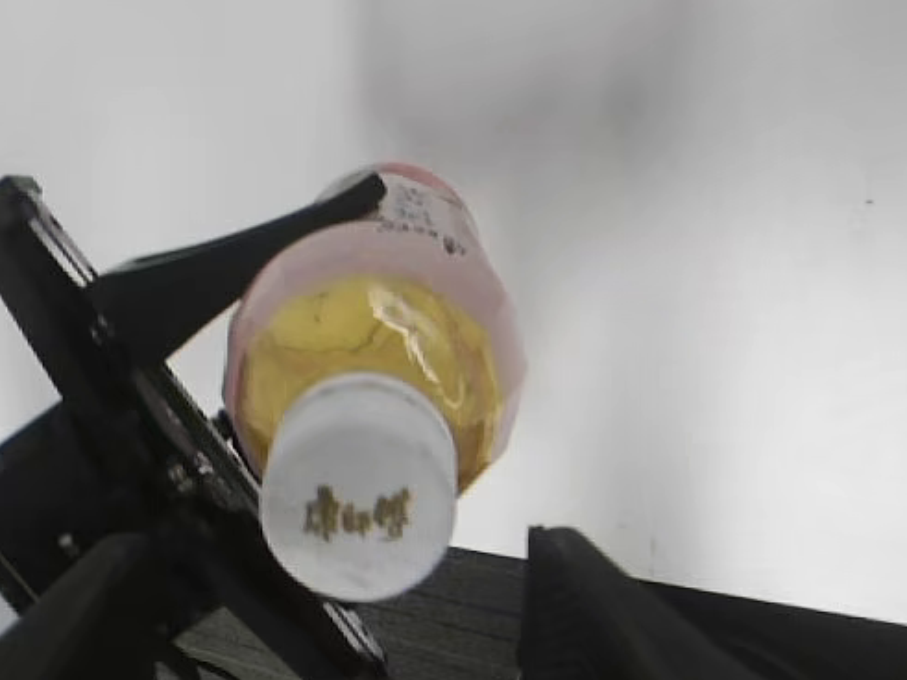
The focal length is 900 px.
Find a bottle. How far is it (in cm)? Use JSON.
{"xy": [383, 357], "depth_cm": 15.0}
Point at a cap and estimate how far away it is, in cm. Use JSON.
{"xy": [361, 488], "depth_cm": 12.8}
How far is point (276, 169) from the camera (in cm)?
41.9
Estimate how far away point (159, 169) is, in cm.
45.3
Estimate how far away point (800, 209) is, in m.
0.317
